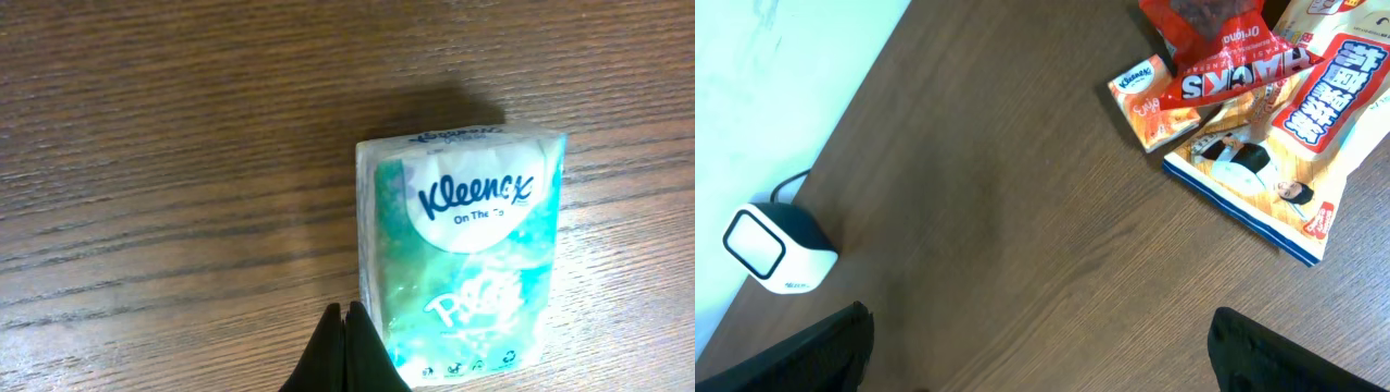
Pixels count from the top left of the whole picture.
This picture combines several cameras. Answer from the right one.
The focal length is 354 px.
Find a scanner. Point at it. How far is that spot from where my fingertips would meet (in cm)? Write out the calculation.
Where the fingertips would meet: at (1039, 325), depth ≈ 9.5 cm
Scanner: at (775, 250), depth ≈ 46.4 cm
Ahead = object depth − fingertip depth = 46.4 − 9.5 = 36.9 cm
Right of the fingertips ≈ -35.0 cm
Down from the fingertips ≈ 3.8 cm
Straight-line distance = √(ahead² + right² + down²) = √(36.9² + (-35.0)² + 3.8²) = 51.0 cm
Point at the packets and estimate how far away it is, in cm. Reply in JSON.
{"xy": [1259, 98], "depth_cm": 28.5}
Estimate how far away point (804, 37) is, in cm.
42.2
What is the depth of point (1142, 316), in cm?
33.8
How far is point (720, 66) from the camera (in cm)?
38.5
